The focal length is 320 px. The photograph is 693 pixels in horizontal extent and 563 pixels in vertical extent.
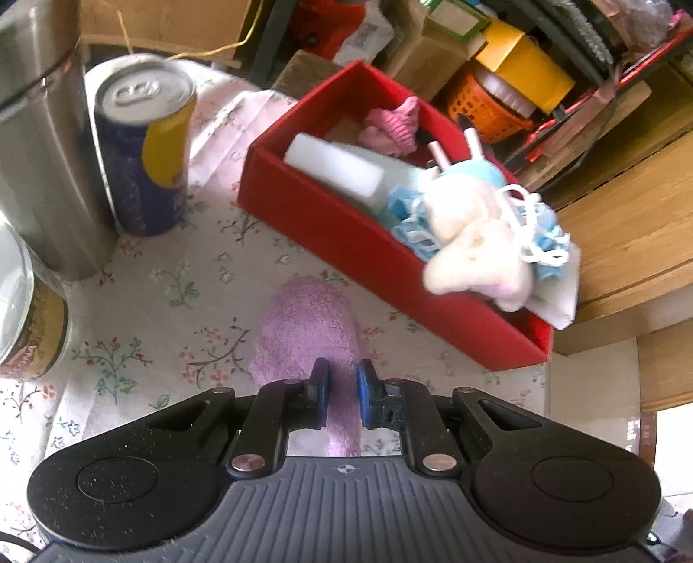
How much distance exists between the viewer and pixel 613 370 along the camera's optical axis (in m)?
1.014

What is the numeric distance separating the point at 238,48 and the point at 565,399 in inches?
47.42

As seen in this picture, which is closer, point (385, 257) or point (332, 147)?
point (332, 147)

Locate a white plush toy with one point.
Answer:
(472, 256)

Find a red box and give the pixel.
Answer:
(347, 243)

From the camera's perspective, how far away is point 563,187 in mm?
706

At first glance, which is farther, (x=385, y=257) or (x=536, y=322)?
(x=536, y=322)

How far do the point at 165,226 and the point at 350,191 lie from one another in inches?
4.93

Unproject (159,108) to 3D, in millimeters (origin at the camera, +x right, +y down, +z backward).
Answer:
(-83, -81, -109)

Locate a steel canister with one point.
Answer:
(39, 139)

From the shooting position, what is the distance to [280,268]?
23.2cm

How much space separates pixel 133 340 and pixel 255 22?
53.1 cm

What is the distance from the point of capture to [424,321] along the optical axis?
25.9 centimetres

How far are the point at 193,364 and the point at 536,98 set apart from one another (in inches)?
28.47

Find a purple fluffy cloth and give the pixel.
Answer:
(308,334)

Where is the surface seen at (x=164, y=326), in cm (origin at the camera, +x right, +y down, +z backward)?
(-11.6, 2.2, -18.4)

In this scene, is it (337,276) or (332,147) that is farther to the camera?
(337,276)

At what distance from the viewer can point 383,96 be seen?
28.1 centimetres

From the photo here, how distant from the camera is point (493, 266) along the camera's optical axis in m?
0.160

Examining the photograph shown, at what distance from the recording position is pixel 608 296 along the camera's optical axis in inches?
20.83

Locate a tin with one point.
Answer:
(30, 321)

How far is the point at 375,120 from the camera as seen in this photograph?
273mm
